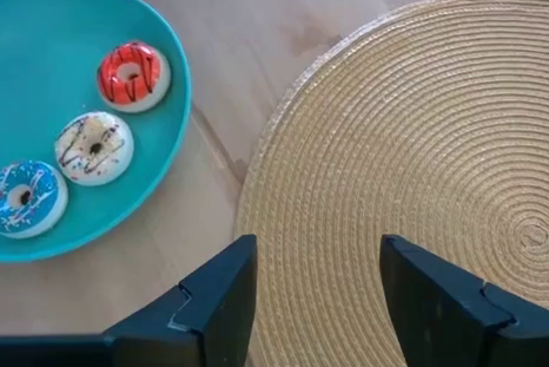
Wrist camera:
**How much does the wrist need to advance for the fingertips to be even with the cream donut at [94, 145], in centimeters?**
roughly 13.9 centimeters

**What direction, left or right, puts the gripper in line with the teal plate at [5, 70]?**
left

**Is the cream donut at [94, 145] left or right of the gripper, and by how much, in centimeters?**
13.3 centimeters to the left

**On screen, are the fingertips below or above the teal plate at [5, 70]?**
below

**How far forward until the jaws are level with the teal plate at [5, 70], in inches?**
roughly 7.6 inches

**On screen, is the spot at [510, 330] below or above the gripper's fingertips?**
below

